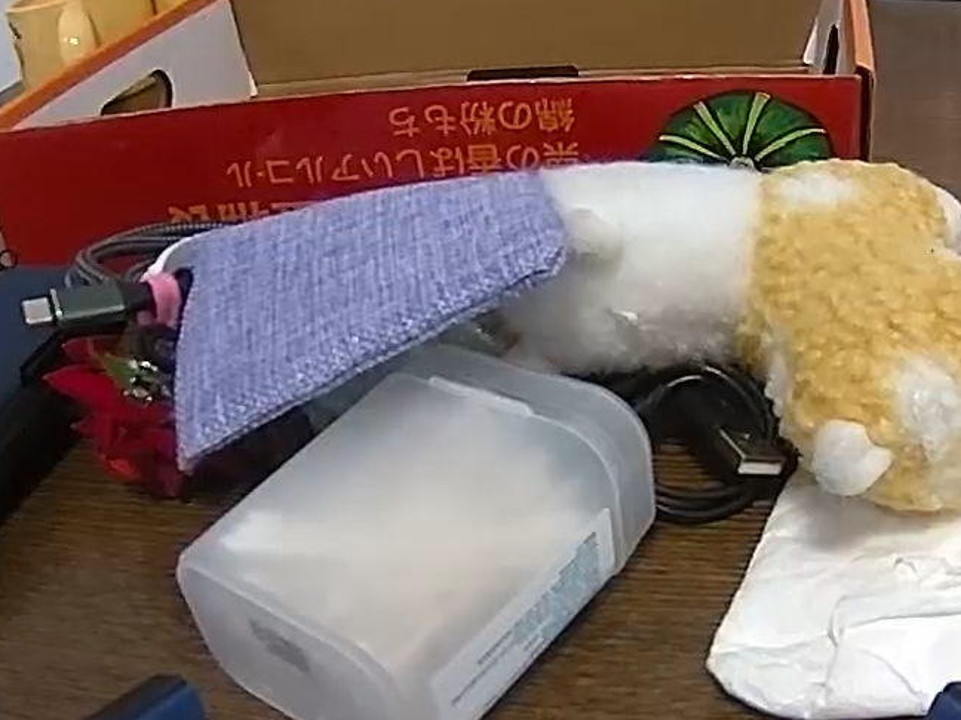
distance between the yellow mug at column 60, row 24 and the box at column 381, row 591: 21.1 inches.
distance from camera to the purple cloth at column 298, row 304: 9.7 inches.
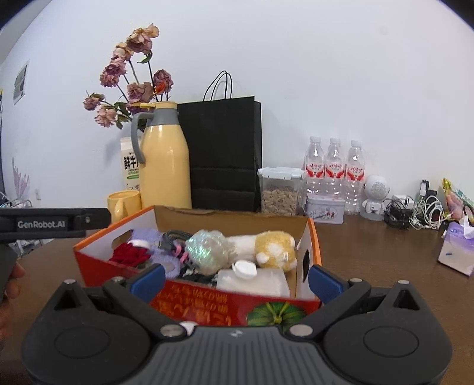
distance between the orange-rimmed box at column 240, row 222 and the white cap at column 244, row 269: 6.7 inches.
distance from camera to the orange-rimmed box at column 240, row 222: 16.5 inches.
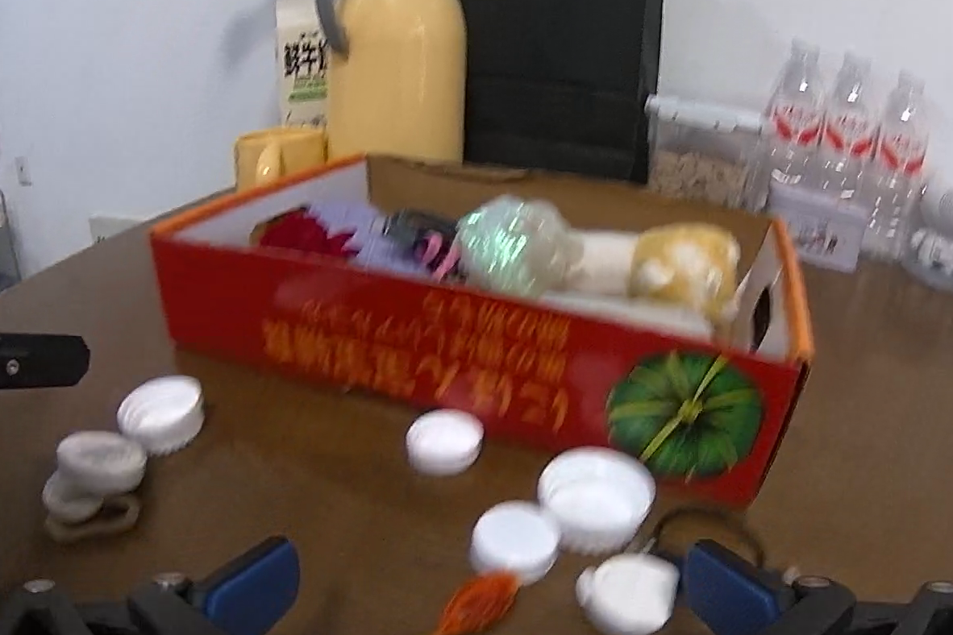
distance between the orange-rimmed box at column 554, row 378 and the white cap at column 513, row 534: 2.5 inches.
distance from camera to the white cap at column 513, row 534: 8.0 inches.
